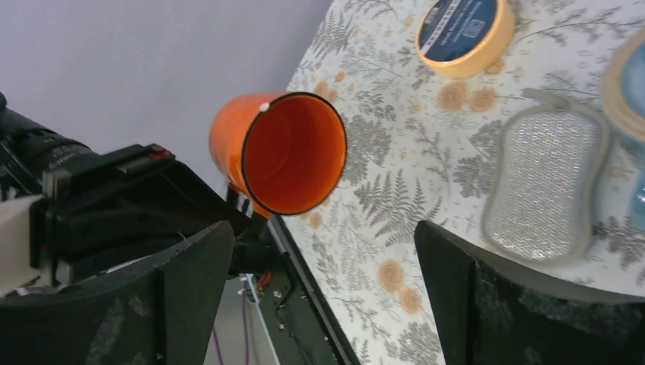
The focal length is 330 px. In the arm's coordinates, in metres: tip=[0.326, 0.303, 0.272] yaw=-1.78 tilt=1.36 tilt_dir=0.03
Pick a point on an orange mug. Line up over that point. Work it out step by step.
Orange mug: at (276, 137)
Spot straight below the gripper: (527, 272)
Gap right in the image ≈ -0.106 m
Gap up in the image ≈ 0.107 m
Image right, in the arm's axes = (cos(yaw), sin(yaw)) = (cos(-1.78), sin(-1.78)) = (-0.208, -0.978)
Image up, in the arm's axes = (-sin(yaw), cos(yaw)) = (0.978, -0.208)
Move = gap right × image right + gap up × image up = -0.106 × (-0.208, -0.978) + 0.107 × (0.978, -0.208) = (0.127, 0.081) m
Goal = tip + move = (0.326, 0.303) + (0.127, 0.081) = (0.453, 0.384) m
Length of the move = √(0.127² + 0.081²) = 0.151 m
Already lined up (within 0.02 m)? 0.151 ≥ 0.02, so no
